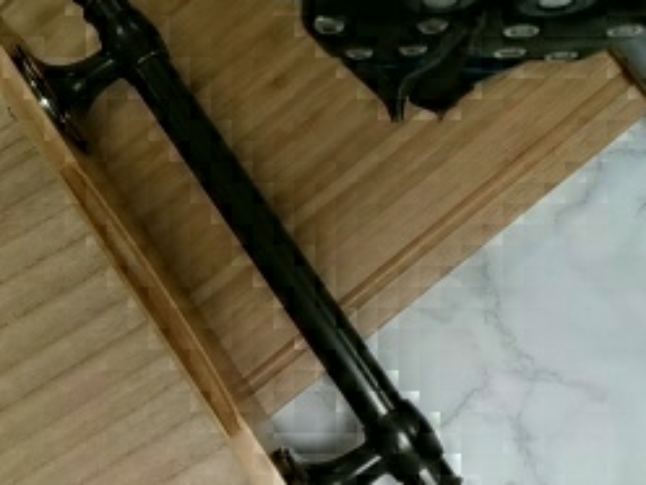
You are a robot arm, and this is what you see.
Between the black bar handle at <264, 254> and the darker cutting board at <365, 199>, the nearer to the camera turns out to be the black bar handle.
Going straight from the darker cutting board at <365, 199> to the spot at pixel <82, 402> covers 7.3 in.
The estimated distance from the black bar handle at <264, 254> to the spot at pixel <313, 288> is 1.1 in.
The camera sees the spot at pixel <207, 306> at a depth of 16.7 in.
